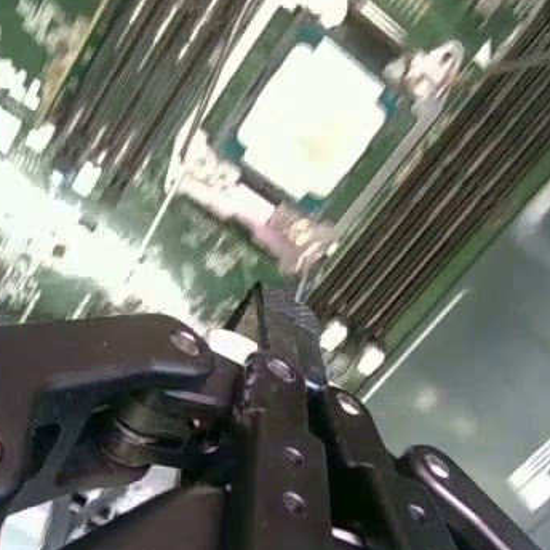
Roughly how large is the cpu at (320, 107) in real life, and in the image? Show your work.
True size ≈ 5.2 cm
Edges: (269, 180), (355, 59)
Size in pixels = sqrt((355 - 269)^2 + (180 - 59)^2) = 148 px
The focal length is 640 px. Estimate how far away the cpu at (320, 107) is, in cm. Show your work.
Distance = focal length * true size / size in pixels = 640 * 5.2 / 148 = 22.5 cm
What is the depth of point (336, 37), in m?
0.226
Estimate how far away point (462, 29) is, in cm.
22.8
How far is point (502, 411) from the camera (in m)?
0.210
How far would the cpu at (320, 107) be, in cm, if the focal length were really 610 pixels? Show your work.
Distance = focal length * true size / size in pixels = 610 * 5.2 / 148 = 21.4 cm
